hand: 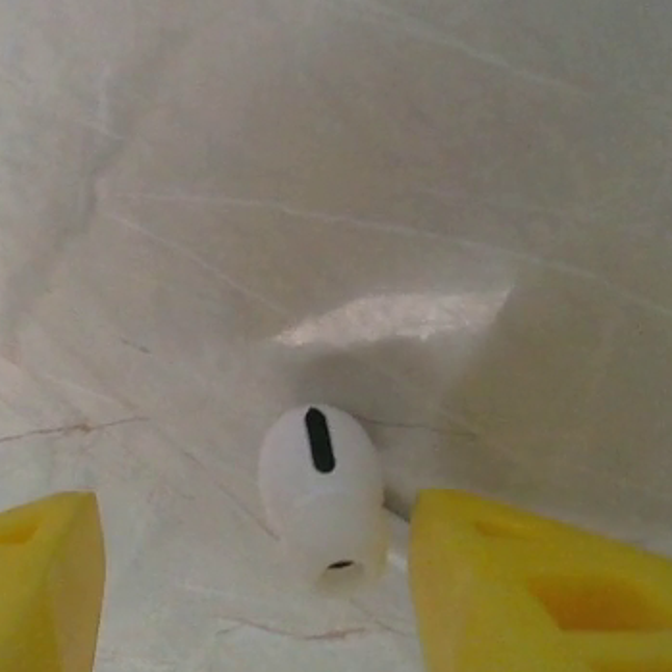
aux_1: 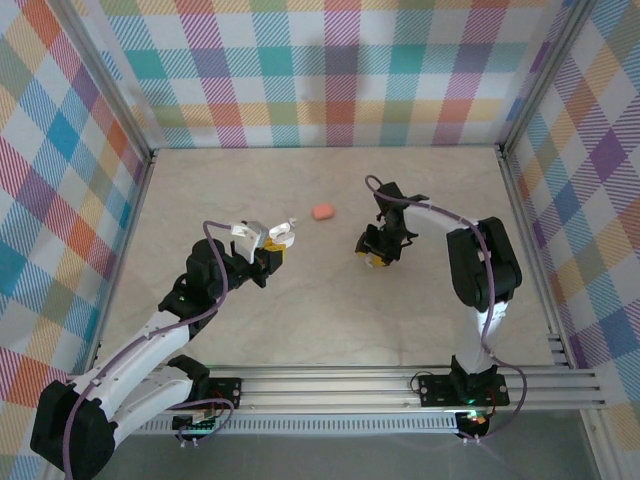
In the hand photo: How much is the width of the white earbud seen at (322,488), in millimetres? Best guess: 15 millimeters.
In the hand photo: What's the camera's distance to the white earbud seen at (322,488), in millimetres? The white earbud seen at (322,488) sits about 90 millimeters away.
